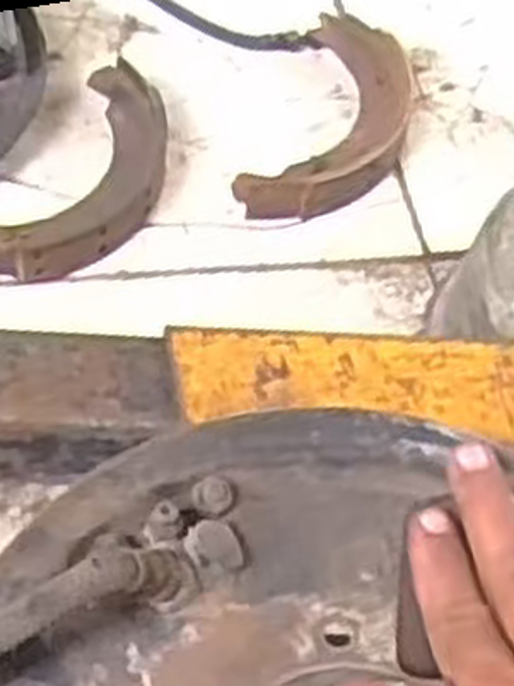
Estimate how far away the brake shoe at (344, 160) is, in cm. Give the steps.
Opposite edges: (353, 16), (251, 219)
Physical size across the view: about 17.5 cm
Apparent size = sqrt((353 - 251)^2 + (219 - 16)^2) = 227 px
Focal length: about 1280 px
Depth = focal length * physical size / apparent size = 1280 * 17.5 / 227 = 98.7 cm
